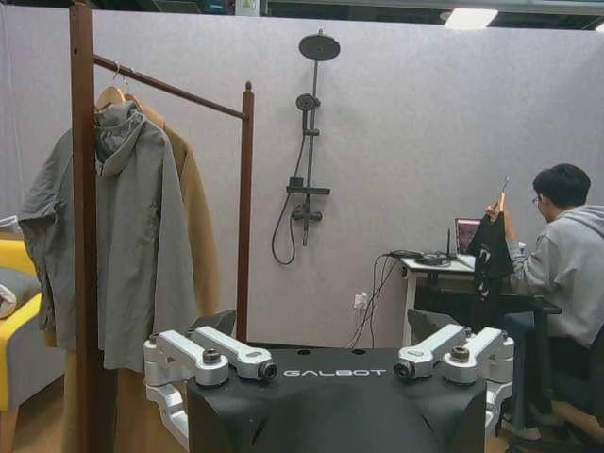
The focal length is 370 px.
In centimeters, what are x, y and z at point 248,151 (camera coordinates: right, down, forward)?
(-24.2, -35.7, 164.7)

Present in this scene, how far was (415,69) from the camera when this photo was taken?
7.799ft

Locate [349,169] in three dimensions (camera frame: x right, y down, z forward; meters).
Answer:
(0.304, -0.414, 2.458)

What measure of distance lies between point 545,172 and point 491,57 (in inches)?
43.31

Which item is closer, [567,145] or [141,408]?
[141,408]

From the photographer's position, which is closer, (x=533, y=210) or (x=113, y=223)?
(x=113, y=223)

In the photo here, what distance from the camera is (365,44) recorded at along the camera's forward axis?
2.37 metres

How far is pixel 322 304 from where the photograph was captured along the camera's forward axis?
2.56 m

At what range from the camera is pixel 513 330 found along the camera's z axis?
1.67 m

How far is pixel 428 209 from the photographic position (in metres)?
2.46

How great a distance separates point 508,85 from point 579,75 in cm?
44.5

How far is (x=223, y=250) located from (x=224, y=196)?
1.188 feet

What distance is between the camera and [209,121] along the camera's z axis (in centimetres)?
246.2

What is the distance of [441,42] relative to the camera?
2354 millimetres

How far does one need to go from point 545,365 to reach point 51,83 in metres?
3.09

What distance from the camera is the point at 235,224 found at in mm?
2523

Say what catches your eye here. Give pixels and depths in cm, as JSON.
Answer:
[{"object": "worktop", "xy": [457, 267], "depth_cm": 199.6}, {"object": "garment", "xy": [492, 254], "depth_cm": 161.2}]
